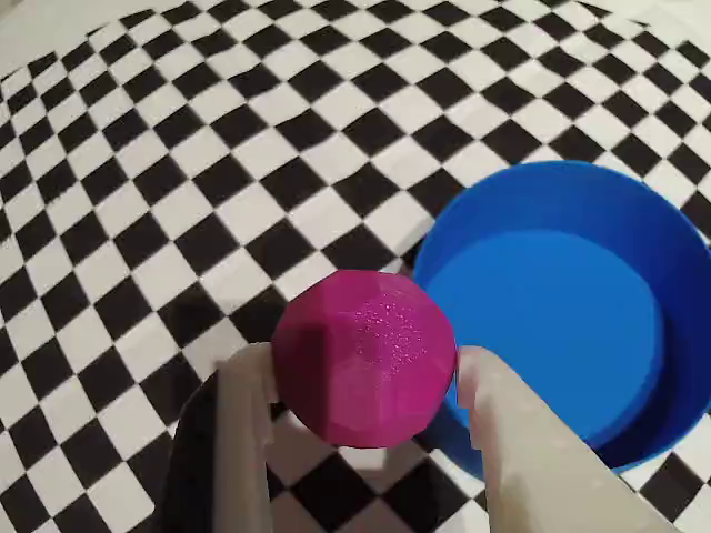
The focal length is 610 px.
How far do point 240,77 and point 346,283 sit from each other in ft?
0.55

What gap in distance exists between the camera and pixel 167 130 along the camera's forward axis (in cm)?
24.4

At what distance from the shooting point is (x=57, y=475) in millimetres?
169

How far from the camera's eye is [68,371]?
0.621 feet

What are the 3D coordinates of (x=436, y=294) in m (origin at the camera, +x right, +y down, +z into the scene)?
(0.012, 0.011, 0.207)

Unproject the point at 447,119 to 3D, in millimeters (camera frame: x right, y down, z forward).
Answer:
(20, -59, 249)

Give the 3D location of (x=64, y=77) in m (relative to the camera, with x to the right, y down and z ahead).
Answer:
(-0.181, -0.100, 0.267)

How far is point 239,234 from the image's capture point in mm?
219

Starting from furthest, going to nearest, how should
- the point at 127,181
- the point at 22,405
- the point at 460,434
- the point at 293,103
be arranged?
1. the point at 293,103
2. the point at 127,181
3. the point at 22,405
4. the point at 460,434

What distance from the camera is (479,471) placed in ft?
0.55

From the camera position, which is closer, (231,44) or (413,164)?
(413,164)

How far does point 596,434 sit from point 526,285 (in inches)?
2.32

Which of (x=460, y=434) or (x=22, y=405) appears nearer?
(x=460, y=434)

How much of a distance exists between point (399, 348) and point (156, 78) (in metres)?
0.21

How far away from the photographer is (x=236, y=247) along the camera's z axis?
21.6cm

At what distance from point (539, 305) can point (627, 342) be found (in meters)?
0.04

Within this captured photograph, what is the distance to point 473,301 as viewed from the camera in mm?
207

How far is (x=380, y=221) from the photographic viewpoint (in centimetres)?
22.3

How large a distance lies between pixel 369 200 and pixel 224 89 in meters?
0.09

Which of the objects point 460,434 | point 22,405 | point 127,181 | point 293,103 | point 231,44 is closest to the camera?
point 460,434

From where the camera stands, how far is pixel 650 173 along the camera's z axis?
0.24m

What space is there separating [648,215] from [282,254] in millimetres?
129

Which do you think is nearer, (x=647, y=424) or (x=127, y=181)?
(x=647, y=424)
